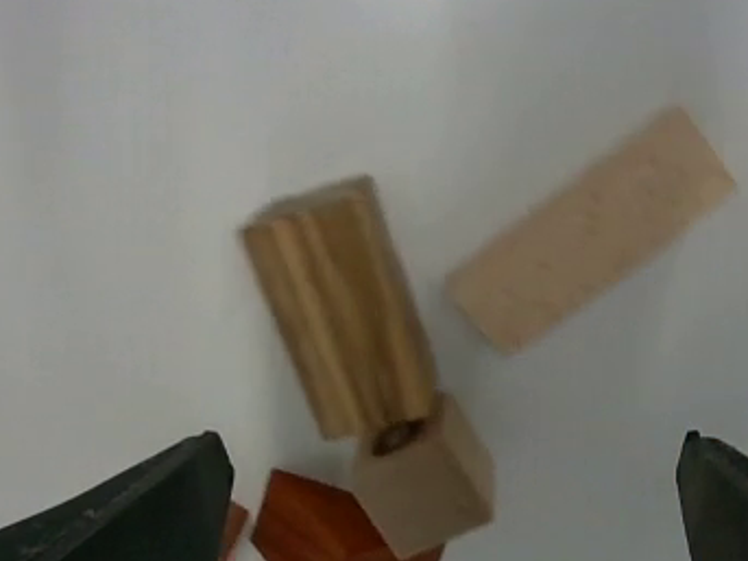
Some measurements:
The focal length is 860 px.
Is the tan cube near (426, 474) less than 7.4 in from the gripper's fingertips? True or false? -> true
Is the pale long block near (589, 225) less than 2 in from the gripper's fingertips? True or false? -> false
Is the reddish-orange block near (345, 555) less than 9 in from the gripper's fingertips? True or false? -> true
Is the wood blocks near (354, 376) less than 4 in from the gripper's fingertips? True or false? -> true
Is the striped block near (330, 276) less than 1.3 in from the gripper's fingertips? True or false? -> false
